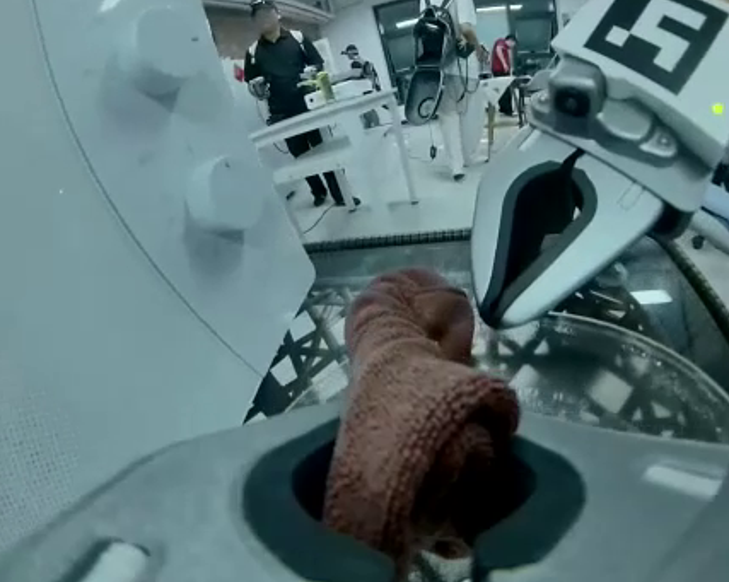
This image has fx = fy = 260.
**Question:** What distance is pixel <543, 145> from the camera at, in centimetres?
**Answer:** The z-distance from the camera to pixel <543, 145> is 10.5 centimetres.

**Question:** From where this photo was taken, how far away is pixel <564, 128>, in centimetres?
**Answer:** Seen from the camera, pixel <564, 128> lies at a depth of 9.3 centimetres.

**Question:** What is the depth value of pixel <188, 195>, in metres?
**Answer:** The range from the camera to pixel <188, 195> is 0.108 metres.

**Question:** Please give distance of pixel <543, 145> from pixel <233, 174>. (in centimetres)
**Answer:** In the real scene, pixel <543, 145> and pixel <233, 174> are separated by 16.4 centimetres, point to point.

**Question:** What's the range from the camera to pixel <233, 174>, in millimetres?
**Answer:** The depth of pixel <233, 174> is 116 millimetres.

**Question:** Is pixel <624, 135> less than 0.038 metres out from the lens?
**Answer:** No.

